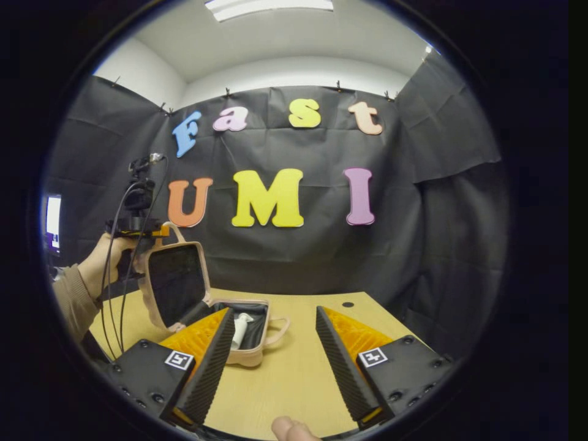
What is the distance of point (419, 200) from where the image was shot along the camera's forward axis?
0.994 m

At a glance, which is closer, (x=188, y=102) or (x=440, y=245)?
(x=440, y=245)

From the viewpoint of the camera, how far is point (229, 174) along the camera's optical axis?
3.478ft

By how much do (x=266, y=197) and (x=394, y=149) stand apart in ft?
2.686

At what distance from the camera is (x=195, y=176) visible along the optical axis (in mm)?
1089

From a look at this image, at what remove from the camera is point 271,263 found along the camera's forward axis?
1.004 metres

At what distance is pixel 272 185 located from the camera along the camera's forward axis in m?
1.024

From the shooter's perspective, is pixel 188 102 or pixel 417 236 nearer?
pixel 417 236

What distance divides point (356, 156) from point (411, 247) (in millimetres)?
633

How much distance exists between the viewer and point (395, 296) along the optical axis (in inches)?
38.42

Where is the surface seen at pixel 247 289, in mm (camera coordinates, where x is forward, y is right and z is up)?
(997, -246, -416)

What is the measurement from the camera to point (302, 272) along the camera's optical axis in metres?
0.998

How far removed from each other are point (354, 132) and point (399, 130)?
1.091 ft

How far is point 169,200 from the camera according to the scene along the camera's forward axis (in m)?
1.068

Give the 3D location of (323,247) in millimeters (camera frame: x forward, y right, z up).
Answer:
(997, 152, -151)

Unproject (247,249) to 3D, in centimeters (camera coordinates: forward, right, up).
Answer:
(101.9, -23.9, -16.9)

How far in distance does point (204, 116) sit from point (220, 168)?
522 mm

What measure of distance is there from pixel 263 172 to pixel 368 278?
849mm

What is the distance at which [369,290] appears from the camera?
0.978m

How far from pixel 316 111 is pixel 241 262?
1.093m

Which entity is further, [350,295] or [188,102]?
[188,102]
